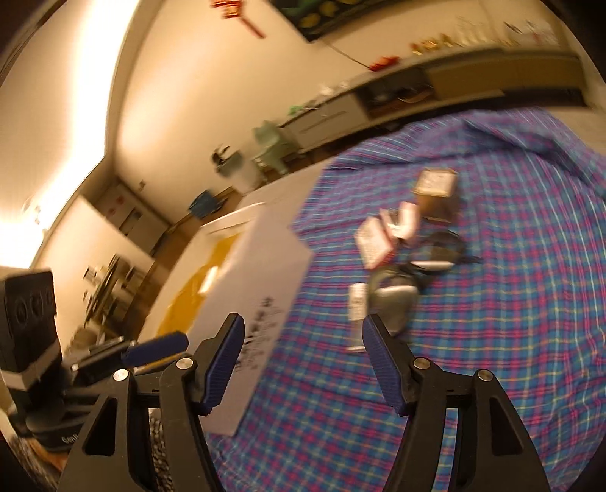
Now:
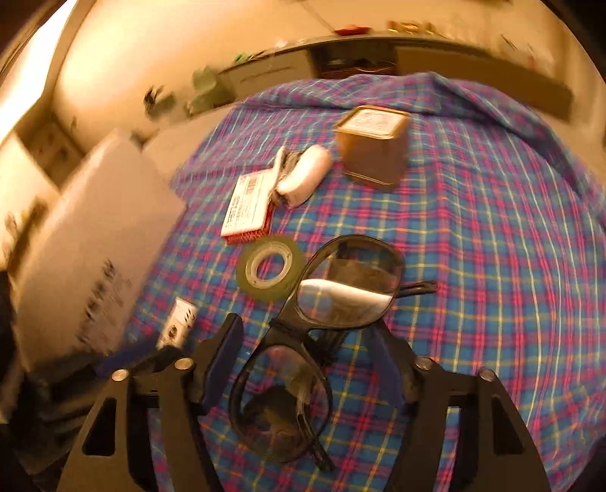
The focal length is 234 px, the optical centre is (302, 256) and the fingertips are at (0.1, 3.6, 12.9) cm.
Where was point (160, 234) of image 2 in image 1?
[299, 275]
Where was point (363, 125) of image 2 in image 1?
[429, 186]
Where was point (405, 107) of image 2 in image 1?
[451, 153]
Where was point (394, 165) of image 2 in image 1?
[451, 207]
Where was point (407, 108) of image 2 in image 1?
[453, 154]
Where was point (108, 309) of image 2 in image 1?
[266, 331]
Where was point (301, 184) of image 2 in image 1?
[408, 232]
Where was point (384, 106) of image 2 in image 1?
[437, 157]
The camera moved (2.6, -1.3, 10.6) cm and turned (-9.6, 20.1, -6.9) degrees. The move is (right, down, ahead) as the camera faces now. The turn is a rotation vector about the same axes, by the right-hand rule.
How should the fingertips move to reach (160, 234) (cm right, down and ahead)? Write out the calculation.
Same point in image 1: (299, 275)
Lens distortion: too large to triangulate
Depth by eye: about 20.9 cm
Right of the camera: about -14.7 cm
Down from the camera: about -2.4 cm
From the fingertips = (right, down, depth) - fingertips = (-14.7, -2.4, 20.9) - (0.1, 3.6, 12.9) = (-14.8, -6.0, 8.0) cm
Between the fingers? no
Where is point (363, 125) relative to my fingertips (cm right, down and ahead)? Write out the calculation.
Same point in image 1: (429, 186)
Lens distortion: too large to triangulate
Depth by eye: about 14.4 cm
Right of the camera: about 4.4 cm
Down from the camera: about -9.4 cm
From the fingertips = (right, down, depth) - fingertips = (4.4, -9.4, 14.4) - (0.1, 3.6, 12.9) = (4.3, -13.0, 1.5) cm
Between the fingers? no
